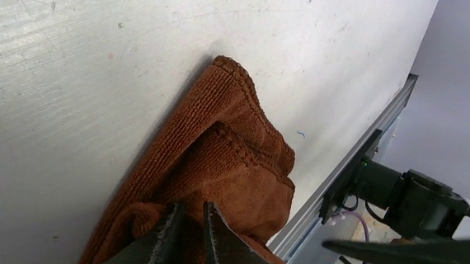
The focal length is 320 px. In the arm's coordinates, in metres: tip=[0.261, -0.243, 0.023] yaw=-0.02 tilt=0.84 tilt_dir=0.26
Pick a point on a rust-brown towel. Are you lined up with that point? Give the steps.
Rust-brown towel: at (218, 151)
Where the gripper would land, going straight down: (192, 204)
Offset right in the picture ≈ 0.020 m
Offset up in the picture ≈ 0.018 m
Picture right, in the arm's axes = (cos(yaw), sin(yaw)) = (cos(-0.02), sin(-0.02)) = (1.000, -0.020)
Picture up, in the arm's axes = (-sin(yaw), cos(yaw)) = (0.020, 1.000)
Move = offset right · picture right + offset up · picture up = 0.020 · (1.000, -0.020) + 0.018 · (0.020, 1.000) = (0.020, 0.018) m
Target = tip + move = (0.261, -0.243) + (0.020, 0.018) = (0.281, -0.225) m
Distance to move = √(0.020² + 0.018²) = 0.027 m
Lined up (within 0.02 m)? 0.027 ≥ 0.02, so no
